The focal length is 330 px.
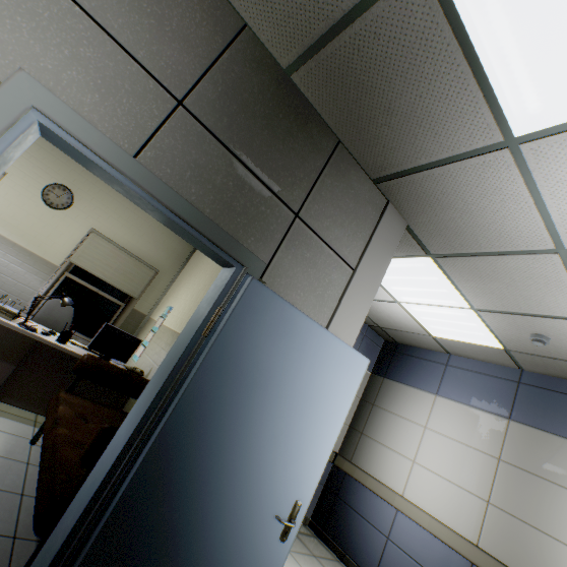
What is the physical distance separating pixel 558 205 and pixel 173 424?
99.1 inches

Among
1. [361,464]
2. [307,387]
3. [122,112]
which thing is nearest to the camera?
[122,112]

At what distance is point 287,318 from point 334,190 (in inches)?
40.2

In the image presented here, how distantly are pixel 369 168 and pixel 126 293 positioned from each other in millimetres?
5238

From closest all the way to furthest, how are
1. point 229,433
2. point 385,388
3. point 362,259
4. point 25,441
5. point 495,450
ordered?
point 229,433 → point 362,259 → point 25,441 → point 495,450 → point 385,388

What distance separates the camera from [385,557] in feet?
14.0

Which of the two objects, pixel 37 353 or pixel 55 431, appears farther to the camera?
pixel 37 353

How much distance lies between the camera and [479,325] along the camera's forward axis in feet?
12.3

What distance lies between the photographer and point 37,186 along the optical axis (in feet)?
17.8

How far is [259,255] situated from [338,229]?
0.70 metres

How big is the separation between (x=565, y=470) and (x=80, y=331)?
719 cm

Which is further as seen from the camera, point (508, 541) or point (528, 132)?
point (508, 541)

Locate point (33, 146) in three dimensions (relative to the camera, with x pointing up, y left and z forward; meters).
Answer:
(2.22, 4.03, 5.38)

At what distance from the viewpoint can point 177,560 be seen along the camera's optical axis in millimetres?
1665

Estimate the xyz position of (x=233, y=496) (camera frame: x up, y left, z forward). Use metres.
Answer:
(-1.15, 0.27, 1.81)

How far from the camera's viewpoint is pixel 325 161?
7.48 ft

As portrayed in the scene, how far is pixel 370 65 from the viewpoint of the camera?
1732mm

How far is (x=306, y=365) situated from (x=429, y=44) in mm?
1833

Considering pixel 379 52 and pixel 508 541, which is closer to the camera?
pixel 379 52

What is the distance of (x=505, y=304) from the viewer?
3095 mm

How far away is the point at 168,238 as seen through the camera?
21.5ft

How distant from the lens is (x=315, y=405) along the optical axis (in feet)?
6.80

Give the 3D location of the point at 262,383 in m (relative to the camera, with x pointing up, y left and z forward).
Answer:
(-0.57, 0.12, 1.90)
